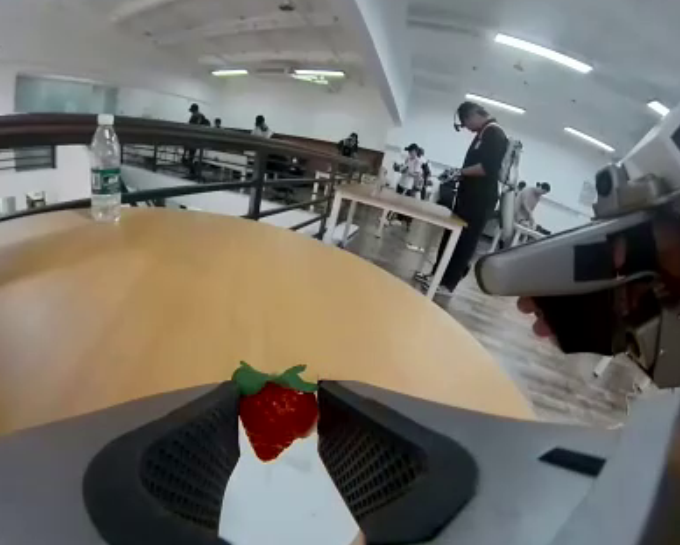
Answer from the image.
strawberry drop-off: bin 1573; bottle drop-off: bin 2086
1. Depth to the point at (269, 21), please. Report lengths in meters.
3.51
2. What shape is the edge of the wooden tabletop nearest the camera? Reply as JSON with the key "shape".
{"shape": "curved"}
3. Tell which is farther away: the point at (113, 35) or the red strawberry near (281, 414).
point at (113, 35)
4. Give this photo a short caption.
Strawberry held in a gripper
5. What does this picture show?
A gripper holds a strawberry at a rounded wooden-topped table with a clear bottle on it, while people stand and work in a large room beyond.
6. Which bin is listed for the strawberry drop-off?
The strawberry drop-off is bin 1573.
